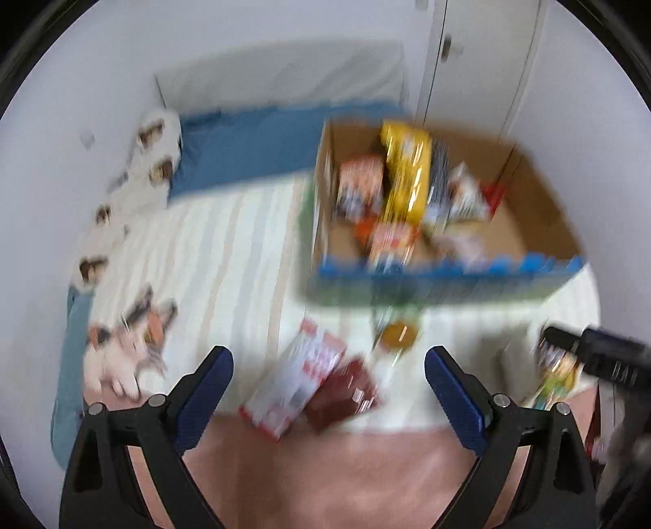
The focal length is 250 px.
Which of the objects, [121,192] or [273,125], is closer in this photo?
[121,192]

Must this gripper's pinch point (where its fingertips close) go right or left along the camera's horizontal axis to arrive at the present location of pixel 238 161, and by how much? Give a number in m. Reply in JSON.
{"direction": "left", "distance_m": 0.378}

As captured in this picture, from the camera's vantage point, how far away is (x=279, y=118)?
42.15 inches

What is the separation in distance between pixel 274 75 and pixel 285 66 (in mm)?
84

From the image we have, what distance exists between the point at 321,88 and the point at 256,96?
14.64 inches

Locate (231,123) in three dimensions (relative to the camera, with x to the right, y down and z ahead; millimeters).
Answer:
(-516, -832, 1076)

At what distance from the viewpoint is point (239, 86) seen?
3.402 ft

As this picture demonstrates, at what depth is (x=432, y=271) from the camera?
0.623 ft

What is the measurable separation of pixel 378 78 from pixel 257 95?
702 mm

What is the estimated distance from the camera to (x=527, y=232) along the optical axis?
0.303 metres

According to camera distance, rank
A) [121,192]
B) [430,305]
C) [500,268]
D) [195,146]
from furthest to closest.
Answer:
[195,146] → [121,192] → [430,305] → [500,268]

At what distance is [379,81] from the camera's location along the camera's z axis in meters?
1.088

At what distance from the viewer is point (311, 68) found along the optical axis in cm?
101.0

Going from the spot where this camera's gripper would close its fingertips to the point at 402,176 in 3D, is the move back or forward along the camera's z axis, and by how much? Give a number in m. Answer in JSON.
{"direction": "forward", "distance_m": 0.151}

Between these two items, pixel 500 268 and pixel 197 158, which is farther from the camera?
pixel 197 158

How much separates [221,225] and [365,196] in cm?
22.7

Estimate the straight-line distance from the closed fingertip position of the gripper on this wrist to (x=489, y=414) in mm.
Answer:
89

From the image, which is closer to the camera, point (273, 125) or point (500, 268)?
point (500, 268)

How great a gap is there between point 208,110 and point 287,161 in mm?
803

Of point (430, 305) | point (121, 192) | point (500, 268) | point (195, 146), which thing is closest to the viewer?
point (500, 268)

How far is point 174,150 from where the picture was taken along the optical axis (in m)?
0.901

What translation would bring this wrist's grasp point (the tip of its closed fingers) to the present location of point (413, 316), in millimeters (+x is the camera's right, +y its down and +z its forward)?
(102, 10, 150)

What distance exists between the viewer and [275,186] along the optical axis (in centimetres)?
38.8

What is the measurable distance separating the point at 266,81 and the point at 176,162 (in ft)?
2.245

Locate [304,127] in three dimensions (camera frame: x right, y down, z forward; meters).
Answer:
(-0.106, -0.708, 1.015)

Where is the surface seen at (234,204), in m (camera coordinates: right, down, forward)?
(-0.153, -0.121, 0.378)

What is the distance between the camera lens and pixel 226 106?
112.7 cm
